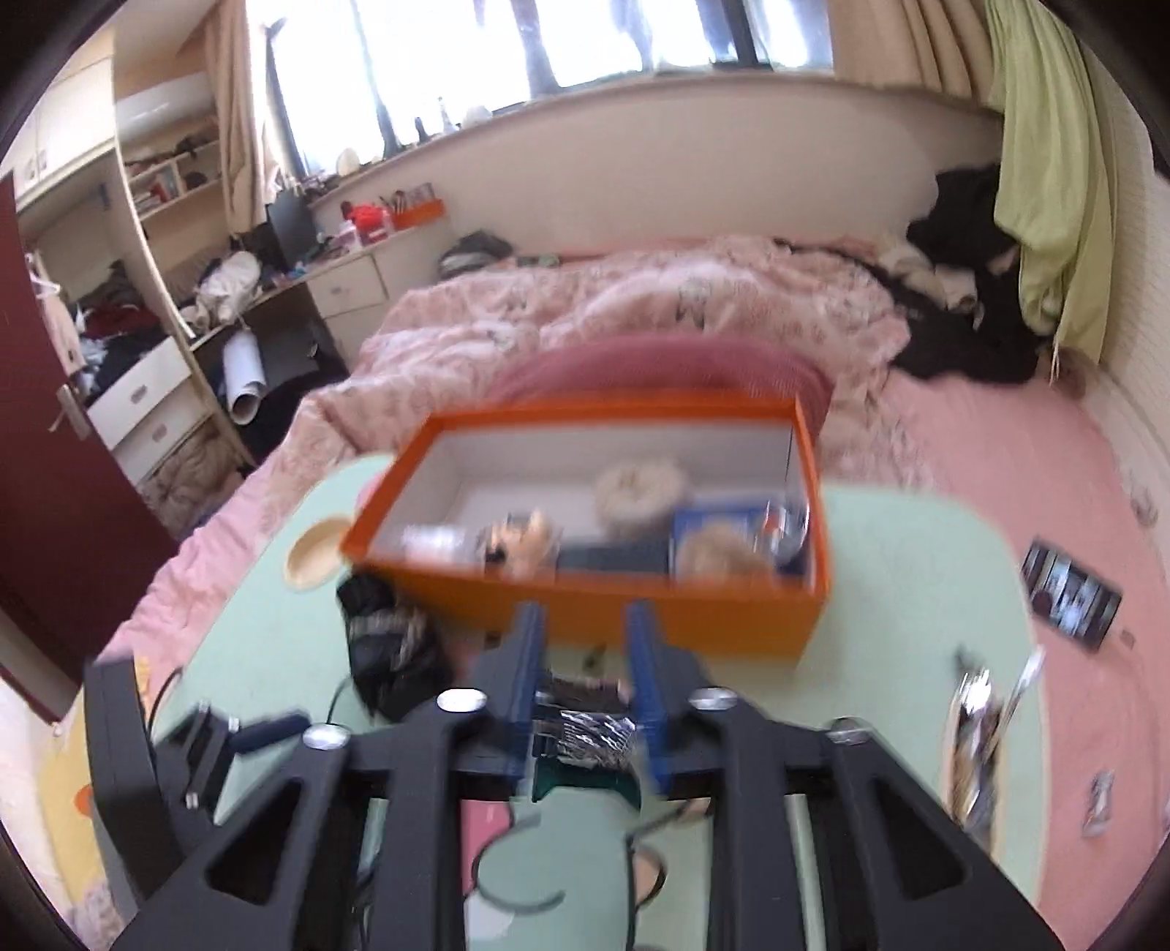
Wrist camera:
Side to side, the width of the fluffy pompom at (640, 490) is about 6.0 cm.
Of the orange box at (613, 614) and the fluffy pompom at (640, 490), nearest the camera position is the orange box.
